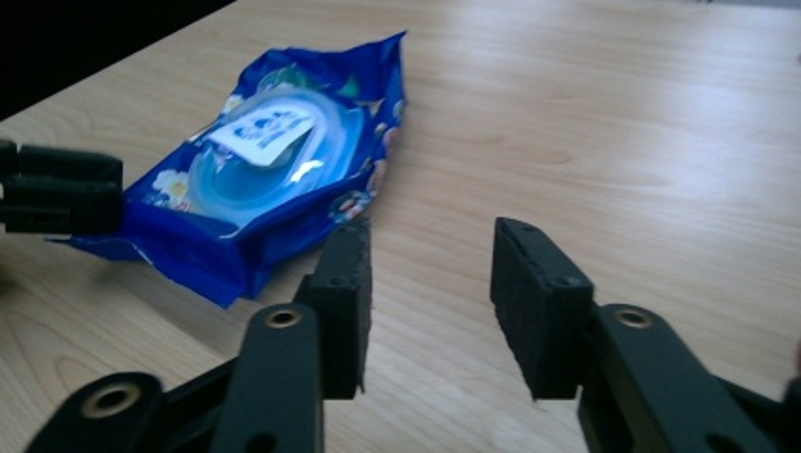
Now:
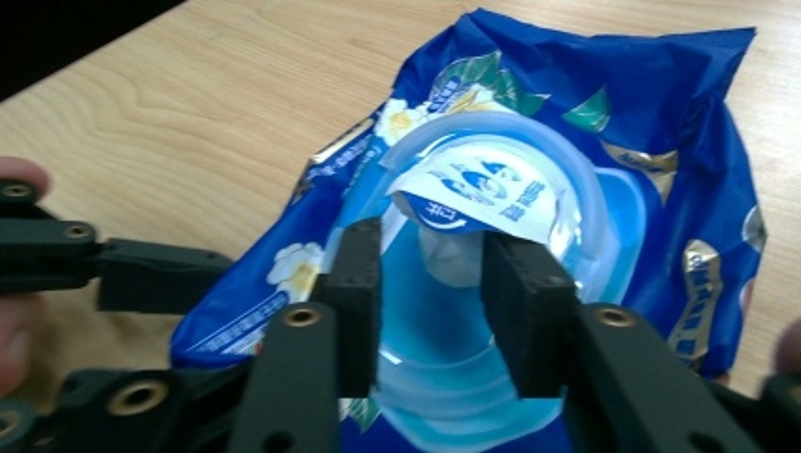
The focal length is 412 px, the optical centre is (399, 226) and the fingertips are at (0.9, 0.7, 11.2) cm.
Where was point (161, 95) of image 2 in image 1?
[110, 121]
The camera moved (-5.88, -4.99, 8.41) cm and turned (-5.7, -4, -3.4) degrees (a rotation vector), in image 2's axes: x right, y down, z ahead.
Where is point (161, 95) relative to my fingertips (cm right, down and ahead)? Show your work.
In image 1: (110, 121)
Lens distortion: small
Without the rotation = (110, 121) rotated by (5.7, 4, 3.4) degrees = (150, 66)
Disparity in y = 66 - 95 = -29 px
Pixels from centre = 66 - 226 = -160 px
Depth = (focal length * move down - pixels from centre * move ahead) / disparity = (412 * (-4.99) - (-160) * 8.41) / (-29) = (-2055.88 - (-1345.6)) / (-29) = -710.28 / (-29) = 24.5 cm
Right of the camera: about -14.3 cm
Down from the camera: about -7.9 cm
Offset = (right, down, depth) - fingertips = (-14.3, -7.9, 24.5) - (0.9, 0.7, 11.2) = (-15.2, -8.6, 13.3) cm
Between the fingers? no
